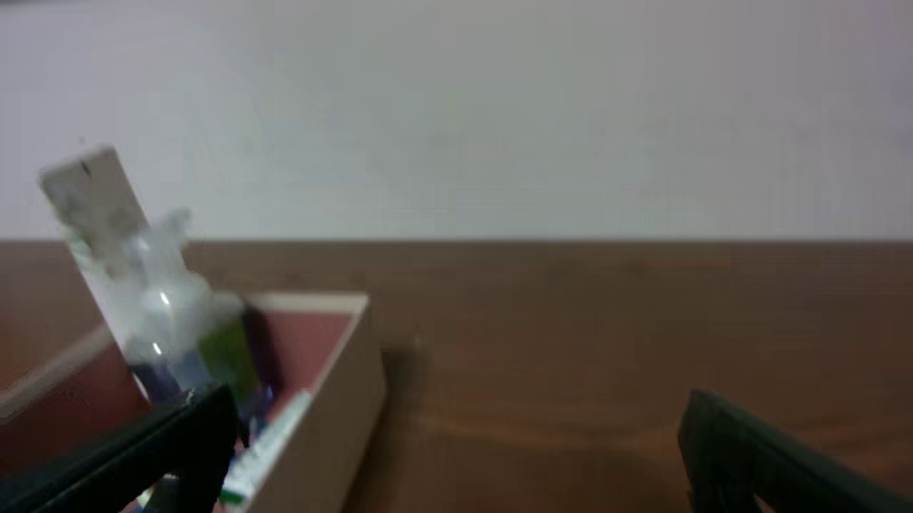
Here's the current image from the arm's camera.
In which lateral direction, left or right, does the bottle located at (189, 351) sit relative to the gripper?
left

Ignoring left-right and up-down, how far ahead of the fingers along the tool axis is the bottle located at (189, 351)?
approx. 16.8 cm

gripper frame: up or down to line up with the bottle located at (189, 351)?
down

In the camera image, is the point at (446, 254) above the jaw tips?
yes

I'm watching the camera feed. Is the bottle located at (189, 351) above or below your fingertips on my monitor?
above

